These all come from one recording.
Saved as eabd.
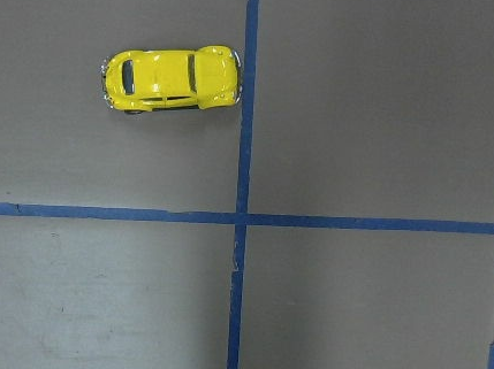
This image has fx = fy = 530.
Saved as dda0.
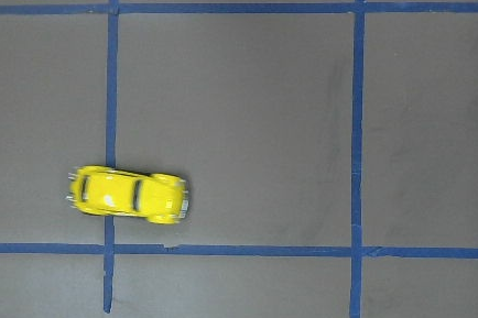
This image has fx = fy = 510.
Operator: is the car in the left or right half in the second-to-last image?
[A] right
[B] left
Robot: [B] left
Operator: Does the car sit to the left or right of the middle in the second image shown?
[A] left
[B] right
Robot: [A] left
